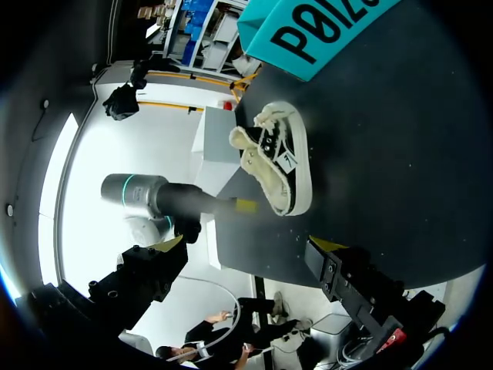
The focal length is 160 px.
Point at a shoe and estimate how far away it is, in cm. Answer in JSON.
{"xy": [274, 157], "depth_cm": 28.1}
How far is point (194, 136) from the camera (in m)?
1.934
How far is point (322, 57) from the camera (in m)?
0.223
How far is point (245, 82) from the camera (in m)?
2.111
